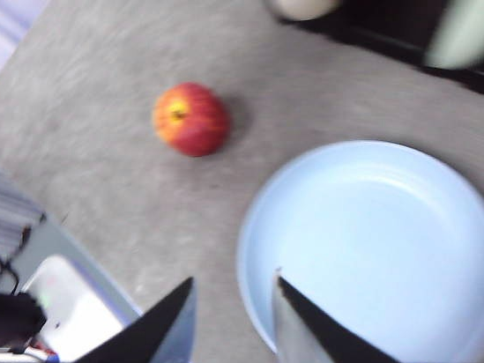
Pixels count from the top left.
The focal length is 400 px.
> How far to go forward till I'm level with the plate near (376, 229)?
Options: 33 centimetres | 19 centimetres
19 centimetres
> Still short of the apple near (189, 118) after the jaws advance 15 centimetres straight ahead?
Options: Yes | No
Yes
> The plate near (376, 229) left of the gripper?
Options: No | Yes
No
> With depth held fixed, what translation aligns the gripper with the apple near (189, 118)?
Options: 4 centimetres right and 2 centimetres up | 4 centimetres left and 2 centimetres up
4 centimetres left and 2 centimetres up
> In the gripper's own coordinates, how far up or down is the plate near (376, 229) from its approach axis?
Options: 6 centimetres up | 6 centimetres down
6 centimetres down
